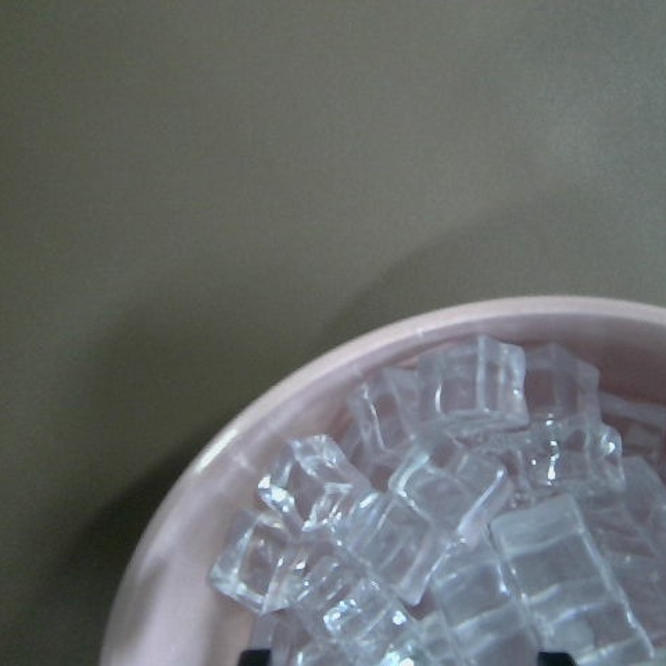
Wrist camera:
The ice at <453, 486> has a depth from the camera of 171 mm.
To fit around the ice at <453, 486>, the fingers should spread 28 mm.
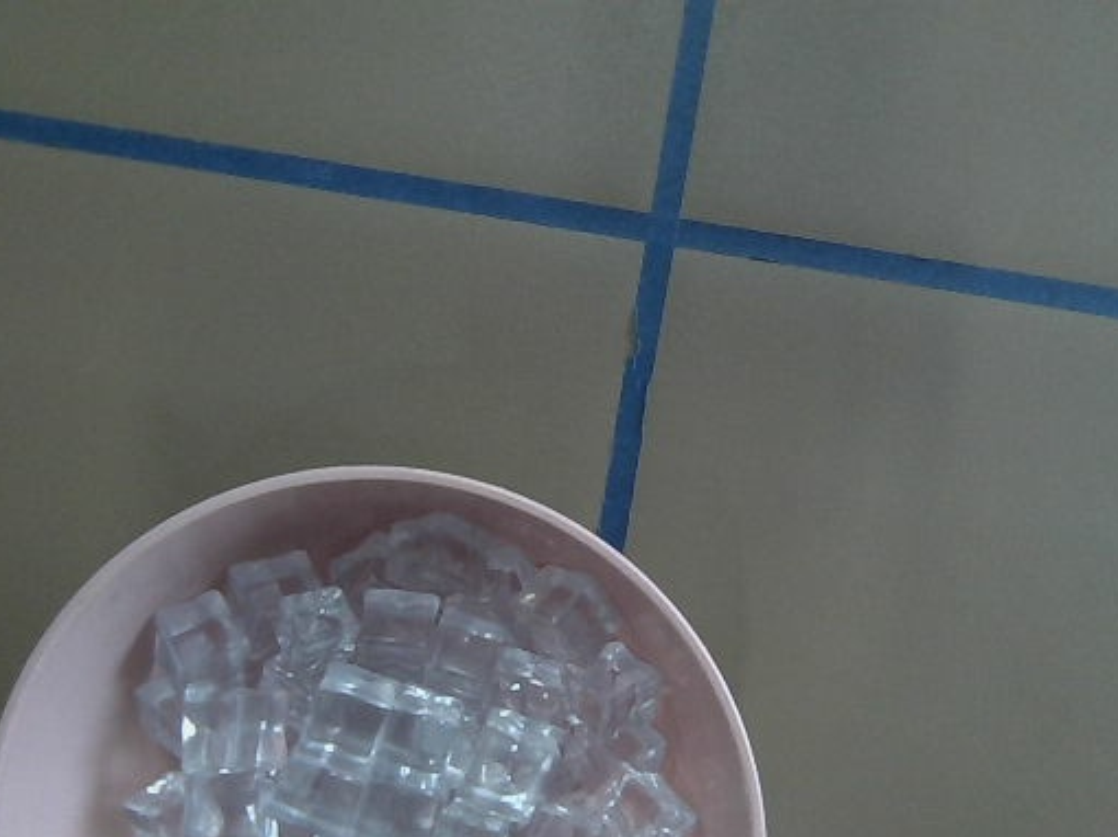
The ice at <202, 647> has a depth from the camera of 297 mm.
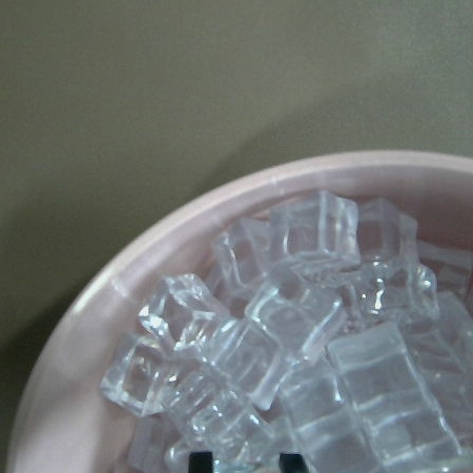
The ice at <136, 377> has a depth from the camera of 175 mm.
